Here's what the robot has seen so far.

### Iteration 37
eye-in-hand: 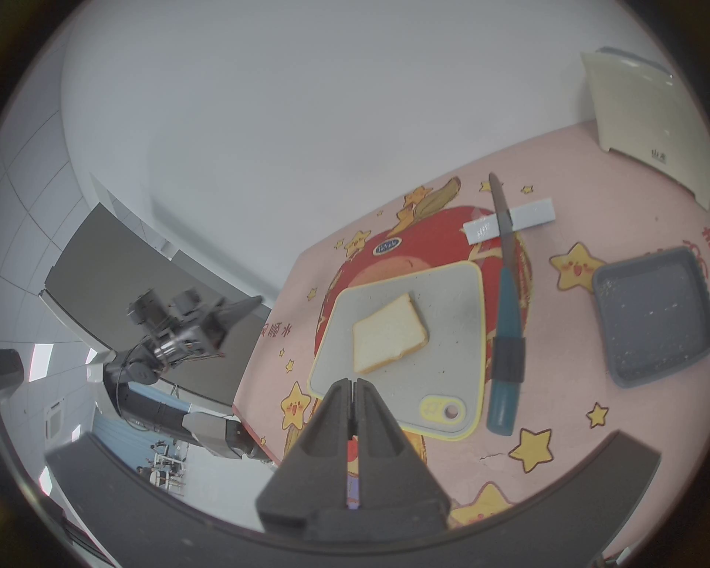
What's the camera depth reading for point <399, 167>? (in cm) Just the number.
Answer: 38.4
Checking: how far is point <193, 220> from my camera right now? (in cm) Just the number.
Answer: 73.6

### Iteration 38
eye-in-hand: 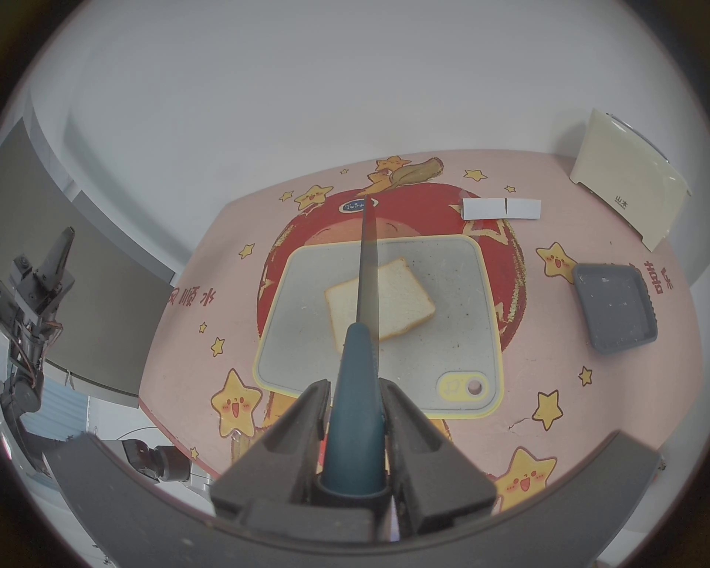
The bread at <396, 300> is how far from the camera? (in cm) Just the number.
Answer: 18.9
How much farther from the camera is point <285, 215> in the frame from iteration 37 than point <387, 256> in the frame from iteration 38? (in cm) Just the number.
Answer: 36.6
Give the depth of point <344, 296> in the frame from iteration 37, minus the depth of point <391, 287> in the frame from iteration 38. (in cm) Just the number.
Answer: 16.7
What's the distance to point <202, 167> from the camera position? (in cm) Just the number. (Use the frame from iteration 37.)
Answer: 47.9
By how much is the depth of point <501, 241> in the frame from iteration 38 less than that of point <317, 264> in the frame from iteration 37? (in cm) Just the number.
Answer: 35.4
